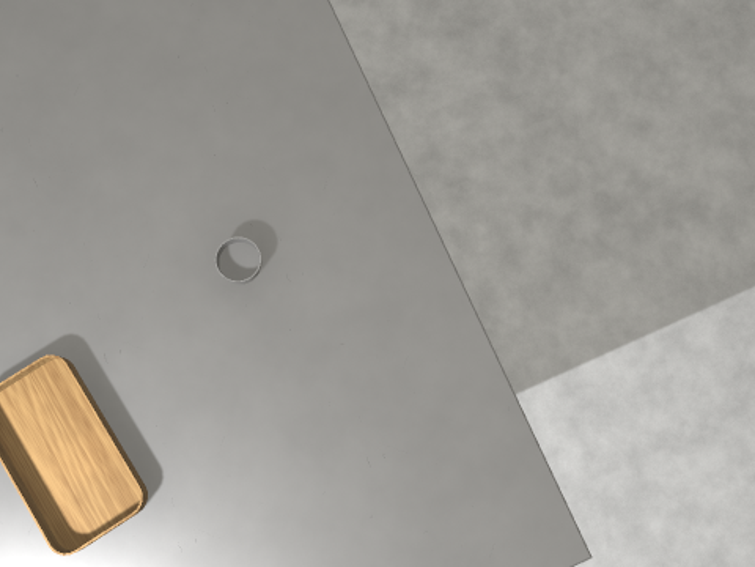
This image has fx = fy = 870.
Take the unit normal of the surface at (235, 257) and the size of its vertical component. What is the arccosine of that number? 0 degrees
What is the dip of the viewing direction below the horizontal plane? 80 degrees
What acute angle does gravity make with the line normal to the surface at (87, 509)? 0 degrees
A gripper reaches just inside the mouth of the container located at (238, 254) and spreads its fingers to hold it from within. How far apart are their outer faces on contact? 0.04 meters
